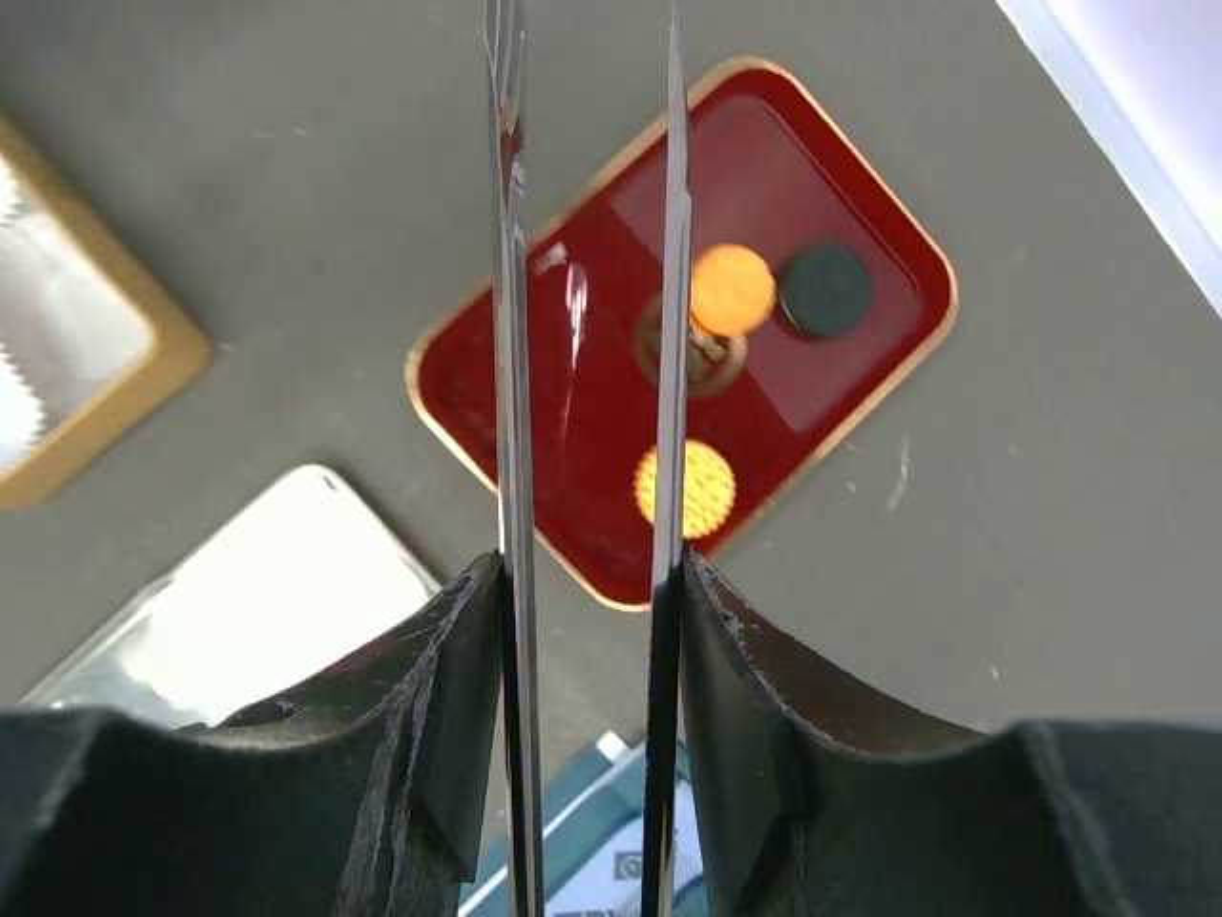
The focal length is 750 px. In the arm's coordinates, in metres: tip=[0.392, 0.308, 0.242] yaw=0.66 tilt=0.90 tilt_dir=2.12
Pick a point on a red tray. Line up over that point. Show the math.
Red tray: at (783, 182)
Going straight down, the gripper lands at: (535, 515)
Gap right in the image: about 0.122 m
Gap up in the image: about 0.169 m
Image right, in the arm's axes = (cos(yaw), sin(yaw)) = (cos(0.66), sin(0.66)) = (0.790, 0.613)
Image up, in the arm's axes = (-sin(yaw), cos(yaw)) = (-0.613, 0.790)
Move = gap right * image right + gap up * image up = 0.122 * (0.790, 0.613) + 0.169 * (-0.613, 0.790) = (-0.007, 0.208) m
Target = tip + move = (0.392, 0.308) + (-0.007, 0.208) = (0.385, 0.516) m
Length of the move = sqrt((-0.007)^2 + 0.208^2) = 0.208 m
Lined up to begin with (within 0.02 m)? 0.208 >= 0.02, so no
